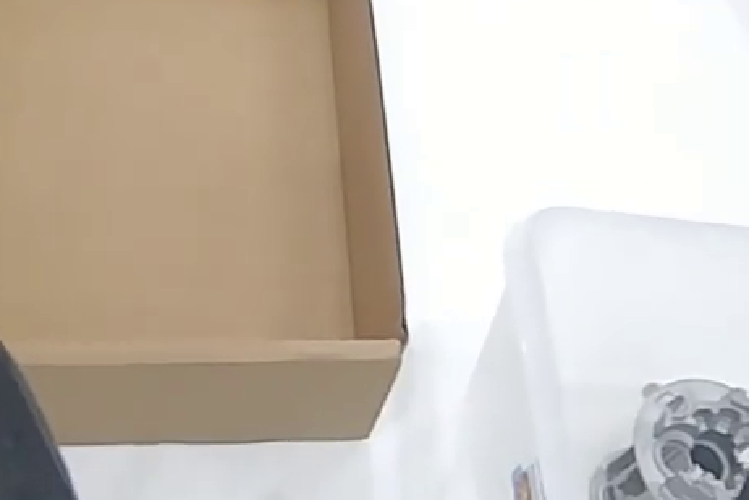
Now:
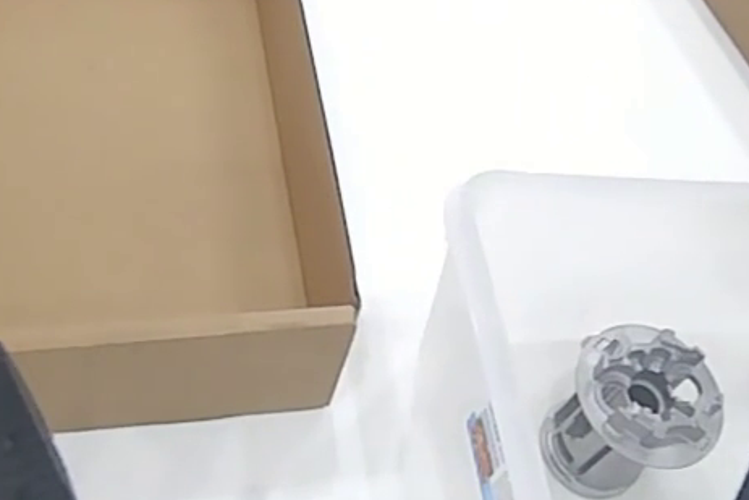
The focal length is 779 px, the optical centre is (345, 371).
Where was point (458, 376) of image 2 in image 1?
[506, 420]
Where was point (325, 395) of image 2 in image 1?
[366, 427]
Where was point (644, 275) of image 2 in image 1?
[718, 325]
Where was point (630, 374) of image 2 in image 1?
[693, 434]
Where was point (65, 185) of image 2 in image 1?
[117, 188]
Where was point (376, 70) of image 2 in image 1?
[447, 87]
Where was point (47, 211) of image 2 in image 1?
[97, 214]
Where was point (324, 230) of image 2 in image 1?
[377, 255]
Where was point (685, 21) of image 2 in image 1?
out of view
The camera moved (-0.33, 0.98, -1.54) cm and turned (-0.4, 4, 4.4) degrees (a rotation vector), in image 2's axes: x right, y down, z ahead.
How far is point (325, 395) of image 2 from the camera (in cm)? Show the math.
Match in image 1: (366, 427)
Lens distortion: small
With the camera's turn undone = (366, 427) rotated by (0.4, -4, -4.4) degrees = (316, 422)
Disparity in y = 422 - 395 = 27 px
Pixels from centre = 422 - 371 = 51 px
Depth = (focal length * move down - pixels from centre * move ahead) / disparity = (779 * 0.98 - 51 * (-1.54)) / 27 = (763.42 - (-78.54)) / 27 = 841.96 / 27 = 31.2 cm
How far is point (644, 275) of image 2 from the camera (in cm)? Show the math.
Match in image 1: (718, 325)
Lens distortion: small
With the camera's turn undone = (718, 325) rotated by (0.4, -4, -4.4) degrees = (649, 295)
Disparity in y = 295 - 275 = 20 px
Pixels from centre = 295 - 371 = -76 px
Depth = (focal length * move down - pixels from centre * move ahead) / disparity = (779 * 0.98 - (-76) * (-1.54)) / 20 = (763.42 - 117.04) / 20 = 646.38 / 20 = 32.3 cm
